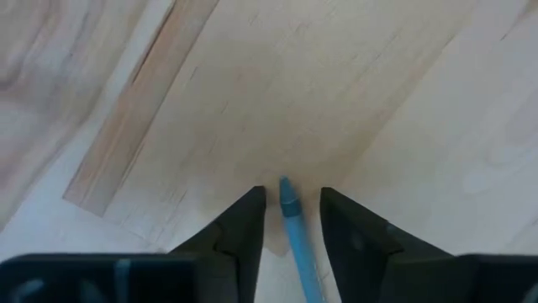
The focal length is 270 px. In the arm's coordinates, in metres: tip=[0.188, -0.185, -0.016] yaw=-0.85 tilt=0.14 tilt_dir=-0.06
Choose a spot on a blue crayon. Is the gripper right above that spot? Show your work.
Blue crayon: pixel (293, 227)
Going straight down, the gripper lands at: (296, 201)
Gap right in the picture ≈ -0.001 m
Gap up in the picture ≈ -0.010 m
Picture right, in the arm's axes = (cos(yaw), sin(yaw)) = (cos(-0.85), sin(-0.85)) = (0.660, -0.751)
Picture up, in the arm's axes = (-sin(yaw), cos(yaw)) = (0.751, 0.660)
Move = gap right × picture right + gap up × picture up = -0.001 × (0.660, -0.751) + (-0.010) × (0.751, 0.660) = (-0.008, -0.006) m
Goal = tip + move = (0.188, -0.185) + (-0.008, -0.006) = (0.180, -0.191) m
Length of the move = √((-0.008)² + (-0.006)²) = 0.010 m
Lined up (within 0.02 m)? 0.010 < 0.02, so yes
